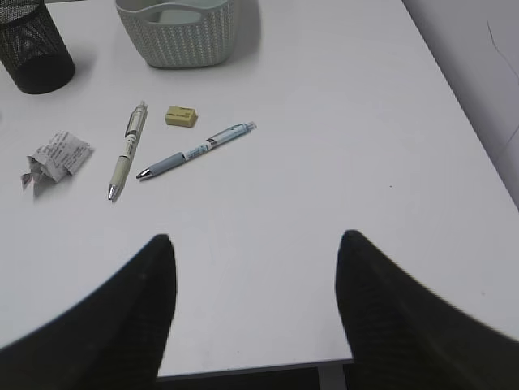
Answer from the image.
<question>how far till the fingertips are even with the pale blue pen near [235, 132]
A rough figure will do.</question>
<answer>around 33 cm</answer>
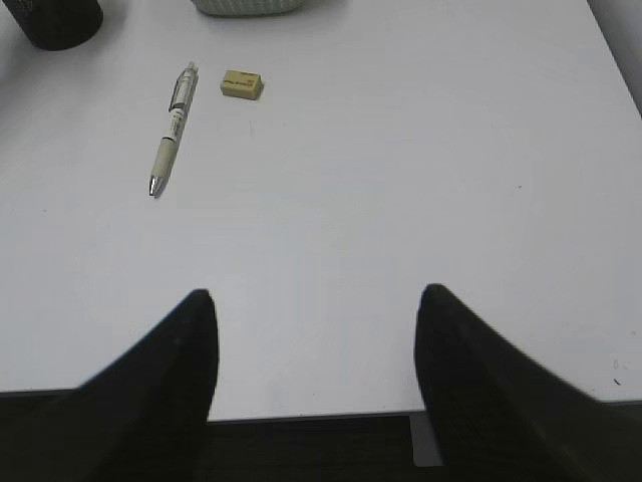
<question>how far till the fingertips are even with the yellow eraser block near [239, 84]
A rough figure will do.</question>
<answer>around 34 cm</answer>
